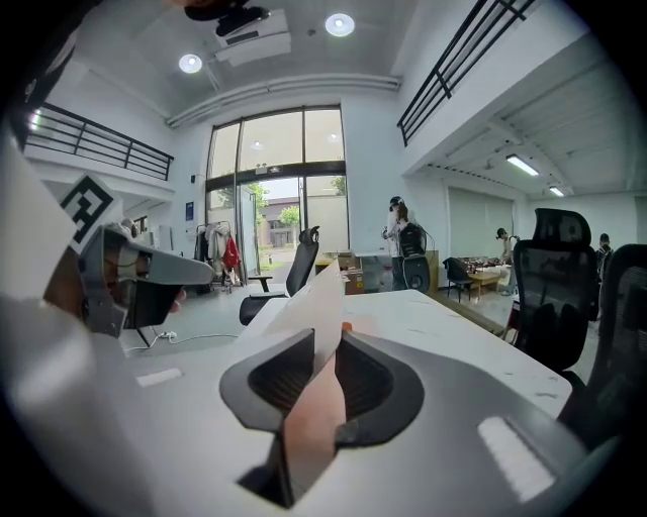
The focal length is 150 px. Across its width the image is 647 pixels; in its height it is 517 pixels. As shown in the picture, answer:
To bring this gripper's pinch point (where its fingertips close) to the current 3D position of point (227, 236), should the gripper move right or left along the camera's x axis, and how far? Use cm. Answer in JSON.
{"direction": "left", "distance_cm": 198.8}

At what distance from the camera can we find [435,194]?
2672mm

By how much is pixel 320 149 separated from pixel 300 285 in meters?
3.092

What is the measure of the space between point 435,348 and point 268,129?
4.440m

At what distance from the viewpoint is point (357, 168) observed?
2742mm

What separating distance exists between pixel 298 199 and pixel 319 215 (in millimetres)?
636

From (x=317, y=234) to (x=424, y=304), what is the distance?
1.038 m

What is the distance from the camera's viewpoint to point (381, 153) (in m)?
2.639

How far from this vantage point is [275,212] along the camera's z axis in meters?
3.393

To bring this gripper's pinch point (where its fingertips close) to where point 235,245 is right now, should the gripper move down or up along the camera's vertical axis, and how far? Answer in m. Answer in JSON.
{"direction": "up", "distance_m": 0.258}

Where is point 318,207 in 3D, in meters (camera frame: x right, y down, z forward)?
(-0.153, -1.026, 3.121)

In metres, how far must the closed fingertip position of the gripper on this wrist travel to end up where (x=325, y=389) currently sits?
0.204

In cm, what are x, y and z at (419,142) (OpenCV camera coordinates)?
(149.0, -182.2, 188.6)

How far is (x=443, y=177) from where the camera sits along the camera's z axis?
2601 mm

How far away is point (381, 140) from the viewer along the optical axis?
8.501 ft

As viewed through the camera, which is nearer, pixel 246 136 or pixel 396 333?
pixel 396 333

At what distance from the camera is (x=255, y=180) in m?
2.982

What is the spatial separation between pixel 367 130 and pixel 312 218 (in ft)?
7.298

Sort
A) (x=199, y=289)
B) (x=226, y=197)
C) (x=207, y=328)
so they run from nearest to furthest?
(x=207, y=328) → (x=199, y=289) → (x=226, y=197)

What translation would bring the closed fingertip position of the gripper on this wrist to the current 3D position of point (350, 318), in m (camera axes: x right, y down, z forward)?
(0.083, 0.145, 0.351)

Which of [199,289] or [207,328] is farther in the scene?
[199,289]

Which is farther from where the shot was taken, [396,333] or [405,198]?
[405,198]

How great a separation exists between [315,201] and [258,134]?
7.374ft

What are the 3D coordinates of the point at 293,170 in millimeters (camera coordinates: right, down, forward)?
(-693, -1835, 2960)

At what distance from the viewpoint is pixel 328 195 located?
3084mm

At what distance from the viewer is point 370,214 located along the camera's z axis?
111.18 inches

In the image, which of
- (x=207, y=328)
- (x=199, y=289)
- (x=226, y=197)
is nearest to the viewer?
(x=207, y=328)
